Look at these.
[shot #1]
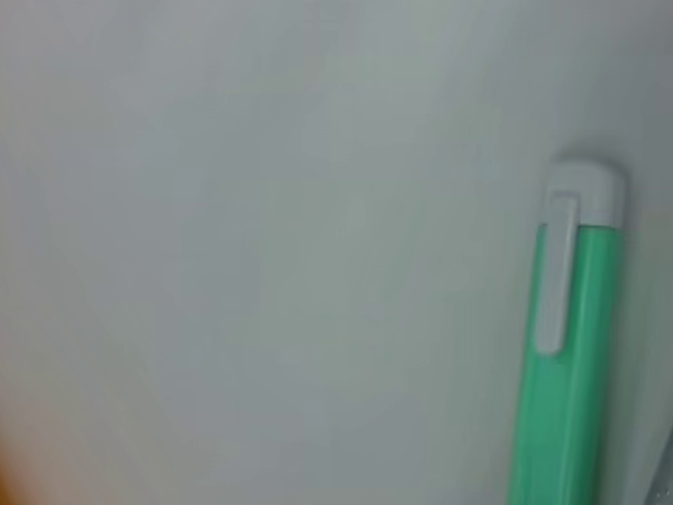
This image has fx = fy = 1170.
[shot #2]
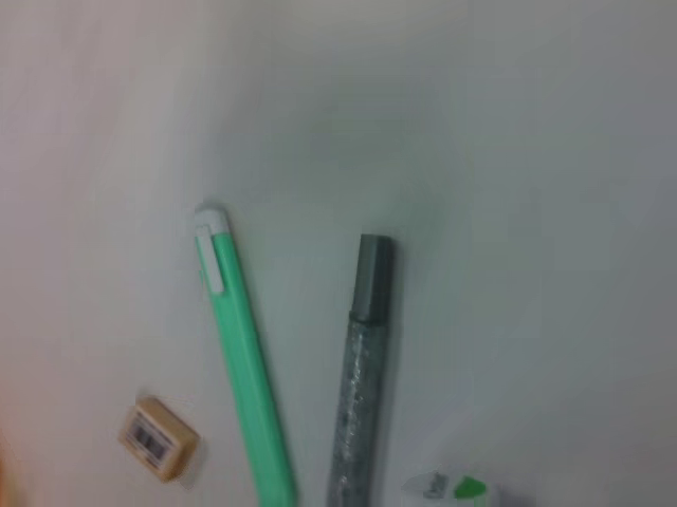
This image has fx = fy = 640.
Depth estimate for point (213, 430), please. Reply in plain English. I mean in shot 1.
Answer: Depth: 30.1 cm.
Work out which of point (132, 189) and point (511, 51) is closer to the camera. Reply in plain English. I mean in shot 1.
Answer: Point (511, 51) is closer to the camera.
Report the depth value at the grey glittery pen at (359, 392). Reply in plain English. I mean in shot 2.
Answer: It's roughly 24.0 cm from the lens.
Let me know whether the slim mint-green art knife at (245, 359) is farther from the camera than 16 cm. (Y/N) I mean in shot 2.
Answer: Y
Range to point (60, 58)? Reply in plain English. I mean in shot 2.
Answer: Close to 32.8 cm.
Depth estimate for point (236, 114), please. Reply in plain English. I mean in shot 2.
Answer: Point (236, 114) sits about 27.9 cm away.
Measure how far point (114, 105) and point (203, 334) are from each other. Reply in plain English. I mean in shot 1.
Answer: Somewhere around 8.5 cm.
